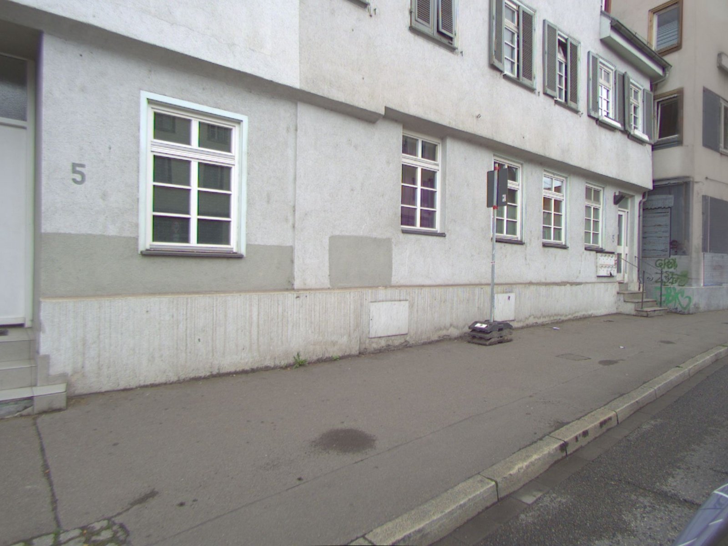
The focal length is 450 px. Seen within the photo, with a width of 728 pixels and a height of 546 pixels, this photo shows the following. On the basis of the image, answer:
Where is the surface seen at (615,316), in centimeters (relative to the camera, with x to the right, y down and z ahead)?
(635, 105, 1141)

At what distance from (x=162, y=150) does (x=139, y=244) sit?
1080 millimetres

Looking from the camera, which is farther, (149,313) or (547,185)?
(547,185)

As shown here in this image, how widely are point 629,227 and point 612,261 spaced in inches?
75.4

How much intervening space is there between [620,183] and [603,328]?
17.9 feet

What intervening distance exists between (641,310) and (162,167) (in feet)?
40.4

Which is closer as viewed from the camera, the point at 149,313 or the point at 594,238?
the point at 149,313

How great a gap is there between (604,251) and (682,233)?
3.39 meters

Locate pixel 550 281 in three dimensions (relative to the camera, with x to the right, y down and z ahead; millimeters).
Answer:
(4273, 193, 10335)

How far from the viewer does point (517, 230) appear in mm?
9811

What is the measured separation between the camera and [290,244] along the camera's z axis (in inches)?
243

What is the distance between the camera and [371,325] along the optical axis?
6.95 metres

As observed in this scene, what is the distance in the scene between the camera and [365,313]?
6.86 m

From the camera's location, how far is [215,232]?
18.3 ft

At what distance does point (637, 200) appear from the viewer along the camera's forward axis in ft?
44.6

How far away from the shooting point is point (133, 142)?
16.2 feet

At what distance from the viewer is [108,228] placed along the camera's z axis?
190 inches

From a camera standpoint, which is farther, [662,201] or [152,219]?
[662,201]

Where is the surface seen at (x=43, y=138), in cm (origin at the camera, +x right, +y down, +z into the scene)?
(-316, -128, 446)

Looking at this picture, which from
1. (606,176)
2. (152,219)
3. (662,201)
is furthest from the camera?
(662,201)

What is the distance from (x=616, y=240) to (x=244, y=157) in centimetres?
1127

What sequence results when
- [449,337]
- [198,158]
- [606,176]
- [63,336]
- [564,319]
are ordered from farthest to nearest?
[606,176] → [564,319] → [449,337] → [198,158] → [63,336]

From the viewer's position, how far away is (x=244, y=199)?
5.76 metres
